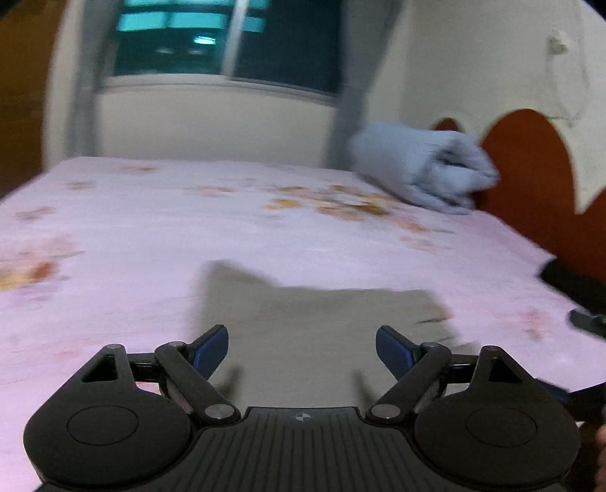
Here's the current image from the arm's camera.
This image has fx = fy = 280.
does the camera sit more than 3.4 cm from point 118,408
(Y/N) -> Y
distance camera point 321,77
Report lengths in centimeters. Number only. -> 163.9
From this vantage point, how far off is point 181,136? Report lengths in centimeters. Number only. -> 150.7
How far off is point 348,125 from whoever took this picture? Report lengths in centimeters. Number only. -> 171.8
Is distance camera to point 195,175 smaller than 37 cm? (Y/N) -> N
